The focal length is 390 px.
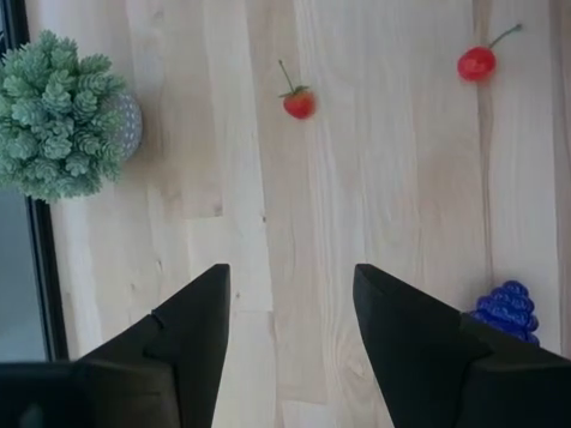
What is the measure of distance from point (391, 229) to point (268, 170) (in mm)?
126

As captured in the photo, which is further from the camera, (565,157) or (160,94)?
(160,94)

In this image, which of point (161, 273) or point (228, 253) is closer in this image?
point (228, 253)

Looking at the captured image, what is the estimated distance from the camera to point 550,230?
0.991 feet

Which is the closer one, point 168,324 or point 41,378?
point 41,378

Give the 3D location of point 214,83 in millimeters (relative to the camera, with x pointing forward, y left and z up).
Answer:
(385, 72, 131)

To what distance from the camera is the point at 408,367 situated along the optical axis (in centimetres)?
7.7

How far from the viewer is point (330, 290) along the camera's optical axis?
1.195 feet

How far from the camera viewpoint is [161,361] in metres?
0.057

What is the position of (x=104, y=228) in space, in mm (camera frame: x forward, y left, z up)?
(452, 218, -17)

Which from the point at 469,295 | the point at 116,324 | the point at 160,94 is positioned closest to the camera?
the point at 469,295

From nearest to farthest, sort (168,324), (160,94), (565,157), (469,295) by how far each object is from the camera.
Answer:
(168,324) < (565,157) < (469,295) < (160,94)

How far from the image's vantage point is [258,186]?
37.9cm

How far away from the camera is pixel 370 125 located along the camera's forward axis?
0.339 metres

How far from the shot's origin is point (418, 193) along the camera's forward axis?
0.331 m

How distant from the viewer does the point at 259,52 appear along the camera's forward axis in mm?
366

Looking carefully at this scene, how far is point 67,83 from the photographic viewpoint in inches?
12.29

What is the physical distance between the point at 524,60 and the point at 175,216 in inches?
13.35

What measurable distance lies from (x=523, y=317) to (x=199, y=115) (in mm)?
329

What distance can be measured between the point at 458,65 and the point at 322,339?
261mm

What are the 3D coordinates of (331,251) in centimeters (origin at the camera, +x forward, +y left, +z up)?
(36.0, -4.1, -3.4)

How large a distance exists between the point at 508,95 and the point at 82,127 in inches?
13.65

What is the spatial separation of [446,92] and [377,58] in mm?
64
